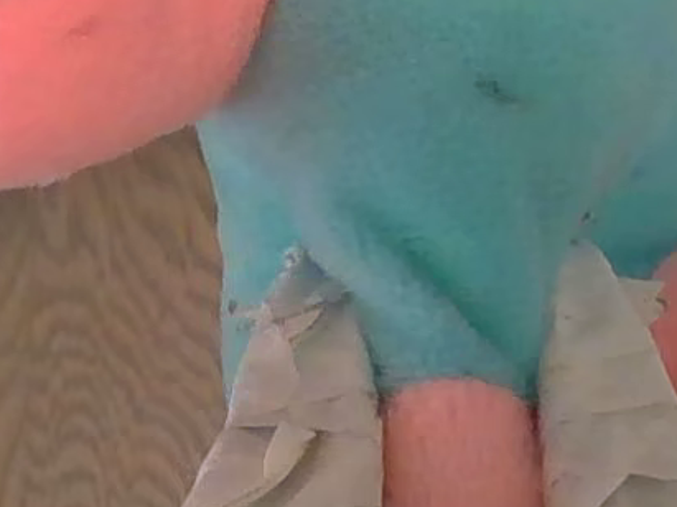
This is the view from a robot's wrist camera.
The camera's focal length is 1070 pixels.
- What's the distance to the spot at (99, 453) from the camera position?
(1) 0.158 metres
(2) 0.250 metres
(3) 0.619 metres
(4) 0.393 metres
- (3)
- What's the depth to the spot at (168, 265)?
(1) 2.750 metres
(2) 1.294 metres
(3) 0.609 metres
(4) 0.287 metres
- (3)
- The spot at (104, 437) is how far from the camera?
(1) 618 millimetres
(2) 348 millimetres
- (1)
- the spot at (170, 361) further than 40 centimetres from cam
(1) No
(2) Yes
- (2)
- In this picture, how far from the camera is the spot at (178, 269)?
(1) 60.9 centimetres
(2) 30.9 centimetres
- (1)
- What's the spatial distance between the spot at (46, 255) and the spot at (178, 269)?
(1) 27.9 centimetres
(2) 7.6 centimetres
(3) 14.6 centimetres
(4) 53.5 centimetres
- (2)
